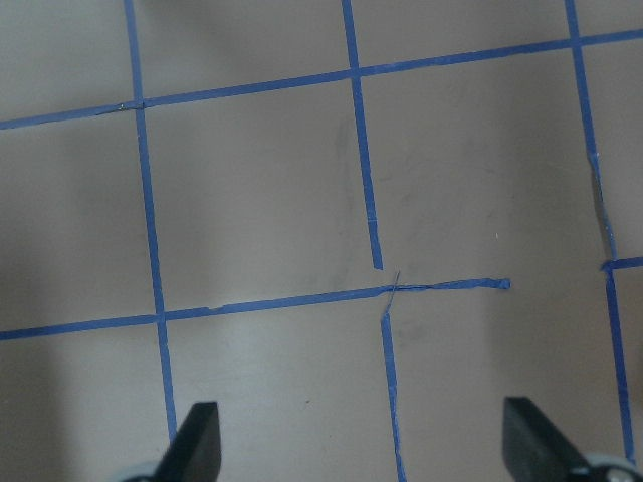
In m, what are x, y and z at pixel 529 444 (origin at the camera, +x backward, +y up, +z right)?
(-0.126, -0.055, 0.056)

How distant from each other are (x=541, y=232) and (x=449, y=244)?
0.096 meters

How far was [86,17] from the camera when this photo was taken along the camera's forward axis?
20.73 inches

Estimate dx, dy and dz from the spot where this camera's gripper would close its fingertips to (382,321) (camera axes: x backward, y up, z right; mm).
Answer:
(-336, -26, 51)

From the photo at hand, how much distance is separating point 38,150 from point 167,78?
0.548 ft

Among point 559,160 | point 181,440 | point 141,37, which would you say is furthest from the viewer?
point 141,37

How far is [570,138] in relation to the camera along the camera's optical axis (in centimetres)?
49.1

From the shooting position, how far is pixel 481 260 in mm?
492

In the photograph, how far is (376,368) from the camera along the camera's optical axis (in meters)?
0.495

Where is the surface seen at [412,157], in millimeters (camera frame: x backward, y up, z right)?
(-500, 92, 96)

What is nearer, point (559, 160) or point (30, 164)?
point (559, 160)

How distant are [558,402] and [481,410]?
0.258 feet

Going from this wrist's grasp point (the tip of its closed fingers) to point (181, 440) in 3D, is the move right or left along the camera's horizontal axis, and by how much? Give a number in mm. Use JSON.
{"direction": "left", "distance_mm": 49}

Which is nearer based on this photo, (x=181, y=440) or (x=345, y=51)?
(x=181, y=440)

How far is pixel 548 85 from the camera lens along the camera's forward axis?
494 mm

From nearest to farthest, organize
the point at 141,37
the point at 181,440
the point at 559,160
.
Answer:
the point at 181,440 → the point at 559,160 → the point at 141,37

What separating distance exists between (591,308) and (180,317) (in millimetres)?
435

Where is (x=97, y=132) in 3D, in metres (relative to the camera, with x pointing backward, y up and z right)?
(-0.522, 0.124, -0.252)

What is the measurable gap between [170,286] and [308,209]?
174 mm

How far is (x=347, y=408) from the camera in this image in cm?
49.5

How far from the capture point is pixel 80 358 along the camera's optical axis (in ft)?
1.688

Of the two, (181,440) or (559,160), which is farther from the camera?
(559,160)

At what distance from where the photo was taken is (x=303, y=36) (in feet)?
1.679

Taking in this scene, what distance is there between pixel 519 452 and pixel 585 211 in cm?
42.6

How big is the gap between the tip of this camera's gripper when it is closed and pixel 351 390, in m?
0.350

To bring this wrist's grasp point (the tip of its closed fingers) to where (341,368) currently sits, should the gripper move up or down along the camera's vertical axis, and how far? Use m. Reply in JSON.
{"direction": "down", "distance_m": 0.076}

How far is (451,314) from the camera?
1.614 ft
